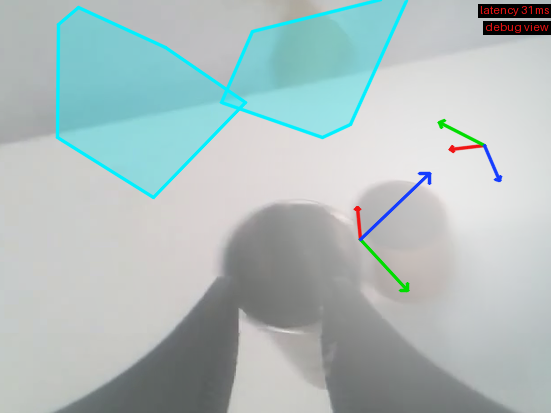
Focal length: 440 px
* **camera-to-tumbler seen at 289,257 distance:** 31.2 centimeters
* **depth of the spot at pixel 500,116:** 50.0 centimeters
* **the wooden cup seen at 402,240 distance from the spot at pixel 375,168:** 12.7 centimeters
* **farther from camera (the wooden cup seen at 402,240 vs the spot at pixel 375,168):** the spot at pixel 375,168
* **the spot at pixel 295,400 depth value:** 34.7 centimeters
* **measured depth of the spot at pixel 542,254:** 37.7 centimeters
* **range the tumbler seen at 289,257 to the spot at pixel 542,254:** 22.5 centimeters
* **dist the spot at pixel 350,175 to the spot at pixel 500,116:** 18.6 centimeters
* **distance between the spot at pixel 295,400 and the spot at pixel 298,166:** 26.3 centimeters
